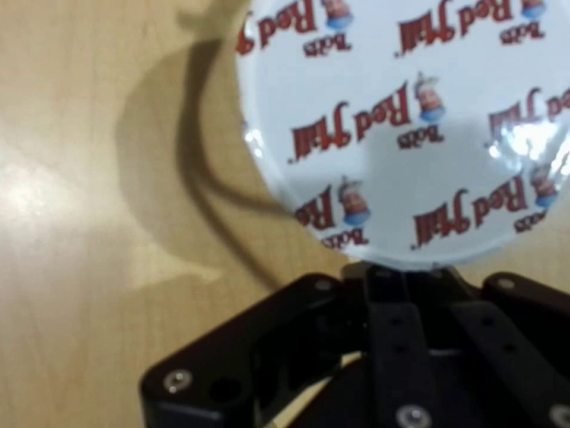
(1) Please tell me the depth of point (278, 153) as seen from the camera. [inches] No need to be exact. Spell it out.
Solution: four inches
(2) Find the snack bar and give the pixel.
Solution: not in frame
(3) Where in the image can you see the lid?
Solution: (418, 134)
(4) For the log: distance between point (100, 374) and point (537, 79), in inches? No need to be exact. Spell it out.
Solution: eight inches
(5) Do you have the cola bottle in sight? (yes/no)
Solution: no
